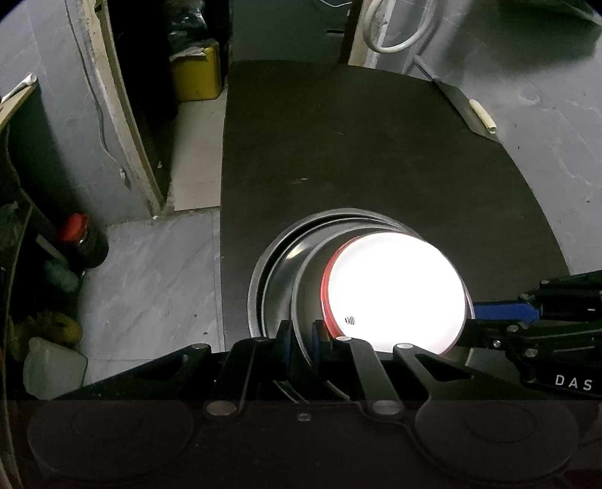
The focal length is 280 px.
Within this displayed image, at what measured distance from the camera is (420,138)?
34.2 centimetres

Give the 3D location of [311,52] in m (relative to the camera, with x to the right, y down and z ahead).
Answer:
(0.029, -0.801, 0.890)

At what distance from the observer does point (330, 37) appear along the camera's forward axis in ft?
2.72

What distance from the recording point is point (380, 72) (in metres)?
0.43

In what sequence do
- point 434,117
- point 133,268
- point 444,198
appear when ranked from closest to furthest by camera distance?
point 444,198 < point 434,117 < point 133,268

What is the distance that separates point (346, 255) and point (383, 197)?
0.16 meters

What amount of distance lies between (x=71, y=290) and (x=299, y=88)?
1088 mm

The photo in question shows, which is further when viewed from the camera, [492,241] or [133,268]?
[133,268]

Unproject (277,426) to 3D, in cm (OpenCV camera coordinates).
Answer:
(-0.6, 3.7, 5.3)

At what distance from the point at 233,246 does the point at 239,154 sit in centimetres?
11.3

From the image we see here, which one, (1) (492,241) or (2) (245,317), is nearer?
(2) (245,317)

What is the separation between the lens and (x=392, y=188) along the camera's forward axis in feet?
0.94

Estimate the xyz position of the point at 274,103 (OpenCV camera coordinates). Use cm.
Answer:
(-4.0, -20.5, 33.4)

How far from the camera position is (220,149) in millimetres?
1260

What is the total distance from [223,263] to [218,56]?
5.015 feet

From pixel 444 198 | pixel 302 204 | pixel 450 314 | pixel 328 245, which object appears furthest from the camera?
pixel 444 198

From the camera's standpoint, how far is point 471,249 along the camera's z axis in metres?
0.26

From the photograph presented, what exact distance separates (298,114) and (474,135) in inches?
12.06

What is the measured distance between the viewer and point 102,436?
3.8 cm

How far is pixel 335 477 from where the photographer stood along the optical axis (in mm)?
38

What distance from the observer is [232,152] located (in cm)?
28.1

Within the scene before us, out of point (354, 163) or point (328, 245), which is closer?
point (328, 245)

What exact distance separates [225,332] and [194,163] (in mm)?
1213
